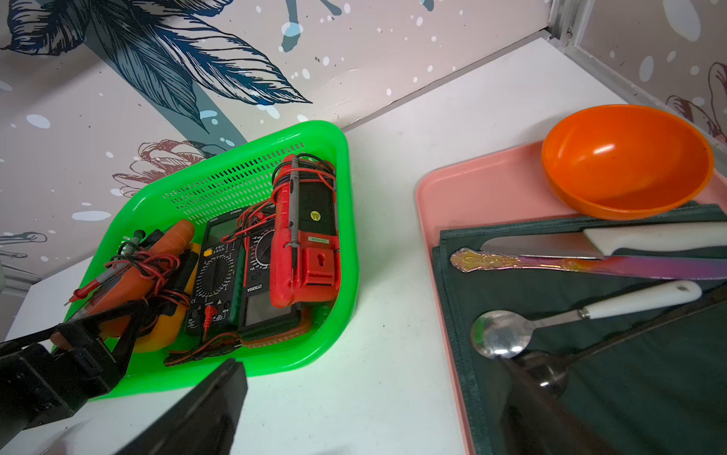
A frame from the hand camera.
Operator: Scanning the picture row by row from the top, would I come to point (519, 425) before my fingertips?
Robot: no
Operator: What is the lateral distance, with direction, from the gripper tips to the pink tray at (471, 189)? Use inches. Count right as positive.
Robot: +5.1
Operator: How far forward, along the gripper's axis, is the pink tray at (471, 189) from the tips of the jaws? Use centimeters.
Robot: 24.2
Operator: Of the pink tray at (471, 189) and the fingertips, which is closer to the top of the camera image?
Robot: the pink tray at (471, 189)
